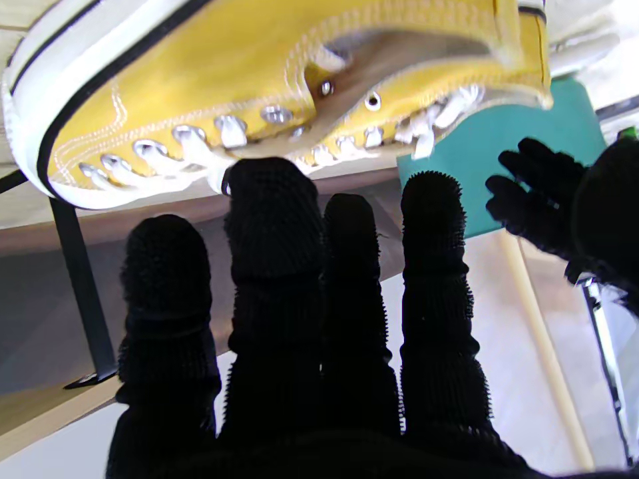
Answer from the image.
Question: The spot at pixel x=534, y=360: more than 49 cm from the lens or not? Return a boolean.
Answer: true

Question: The spot at pixel x=140, y=342: more than 5 cm from the lens or not? Return a boolean.
Answer: true

Question: The spot at pixel x=356, y=186: more than 100 cm from the lens or not? Return a boolean.
Answer: false

Question: The spot at pixel x=463, y=298: more than 5 cm from the lens or not? Return a boolean.
Answer: true

Question: The spot at pixel x=40, y=78: more than 6.2 cm from the lens or not? Return a boolean.
Answer: true

Question: The spot at pixel x=579, y=349: more than 40 cm from the lens or not? Return a boolean.
Answer: true

Question: Along the viewing direction, how far away is the spot at pixel x=391, y=211 in centimetres? Answer in a sentence.
Answer: I'd say 73.3 cm.

